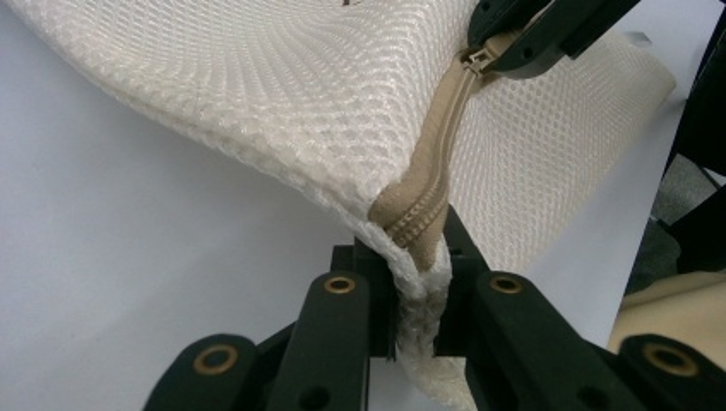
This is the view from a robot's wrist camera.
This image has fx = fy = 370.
Query: Pick the farther one: pixel (507, 281) or pixel (574, 57).
A) pixel (574, 57) B) pixel (507, 281)
Result: A) pixel (574, 57)
Query: How far is the zipper near (432, 185) to pixel (574, 57)?
A) 25 mm B) 15 mm C) 77 mm D) 44 mm
Result: C) 77 mm
Query: please estimate depth for pixel (595, 131)
A) 339 mm B) 193 mm C) 1046 mm D) 596 mm
Result: B) 193 mm
Query: whats closer to the camera pixel (53, 101) or the zipper near (432, 185)
A) the zipper near (432, 185) B) pixel (53, 101)
Result: A) the zipper near (432, 185)
Query: Looking at this photo, what's the depth of pixel (427, 149)?
A) 132 mm B) 86 mm C) 56 mm
Result: B) 86 mm
Query: What is the depth value of pixel (374, 119)?
A) 170 mm B) 82 mm C) 353 mm
Result: B) 82 mm
Query: How much distance lies between pixel (507, 281) and pixel (427, 149), point to point?
A) 34 mm B) 20 mm
Result: A) 34 mm
Query: Say the depth of pixel (315, 144).
A) 79 mm B) 111 mm
Result: A) 79 mm
